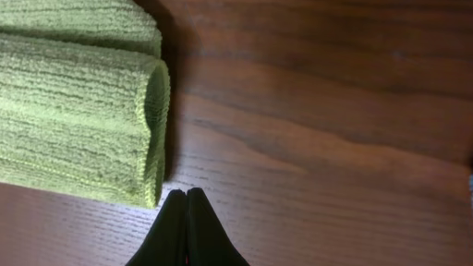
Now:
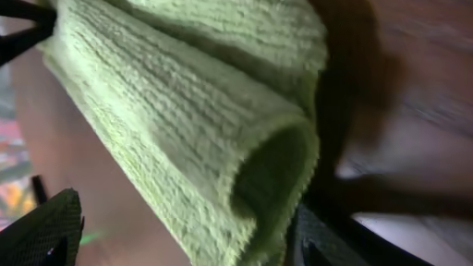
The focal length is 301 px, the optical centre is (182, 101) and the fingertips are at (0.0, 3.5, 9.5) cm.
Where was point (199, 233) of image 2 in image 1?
[112, 167]
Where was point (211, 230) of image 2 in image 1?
[120, 159]
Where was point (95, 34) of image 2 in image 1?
out of view
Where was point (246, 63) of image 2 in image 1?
[119, 45]
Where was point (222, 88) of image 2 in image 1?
[118, 54]
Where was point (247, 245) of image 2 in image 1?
[148, 149]
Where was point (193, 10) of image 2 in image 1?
[68, 22]
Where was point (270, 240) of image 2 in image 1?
[158, 145]
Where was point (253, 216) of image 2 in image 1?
[149, 129]
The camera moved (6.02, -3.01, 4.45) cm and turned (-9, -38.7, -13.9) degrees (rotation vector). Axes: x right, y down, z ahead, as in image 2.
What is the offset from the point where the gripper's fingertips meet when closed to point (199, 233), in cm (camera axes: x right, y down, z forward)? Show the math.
Match in image 1: (112, 167)
Lens distortion: small
Without the rotation = (112, 167) rotated by (9, 38.7, 13.9) degrees = (315, 127)
Shift in x = 315 - 199 = 116 px
Pixels from centre = 315 - 182 = 133 px
Depth = (focal length · move right - pixels from centre · move ahead) / shift = (301 · 6.02 - 133 · 4.45) / 116 = (1812.02 - 591.85) / 116 = 1220.17 / 116 = 10.5 cm
Right of the camera = (x - centre x) · depth / focal length = (199 - 182) · 10.5 / 301 = 0.6 cm
Down from the camera = (y - centre y) · depth / focal length = (233 - 101) · 10.5 / 301 = 4.6 cm
From the fingertips = (right, down, depth) - fingertips = (0.6, 4.6, 10.5) - (0.0, 3.5, 9.5) = (0.6, 1.1, 1.0) cm
Between the fingers? maybe
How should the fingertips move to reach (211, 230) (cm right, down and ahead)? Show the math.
Match in image 1: (120, 159)
Lens distortion: small
Without the rotation = (120, 159) rotated by (9, 38.7, 13.9) degrees = (326, 122)
Shift in x = 326 - 211 = 115 px
Pixels from centre = 326 - 182 = 144 px
Depth = (focal length · move right - pixels from centre · move ahead) / shift = (301 · 6.02 - 144 · 4.45) / 115 = (1812.02 - 640.8) / 115 = 1171.22 / 115 = 10.2 cm
Right of the camera = (x - centre x) · depth / focal length = (211 - 182) · 10.2 / 301 = 1.0 cm
Down from the camera = (y - centre y) · depth / focal length = (230 - 101) · 10.2 / 301 = 4.4 cm
From the fingertips = (right, down, depth) - fingertips = (1.0, 4.4, 10.2) - (0.0, 3.5, 9.5) = (1.0, 0.9, 0.7) cm
Between the fingers? maybe
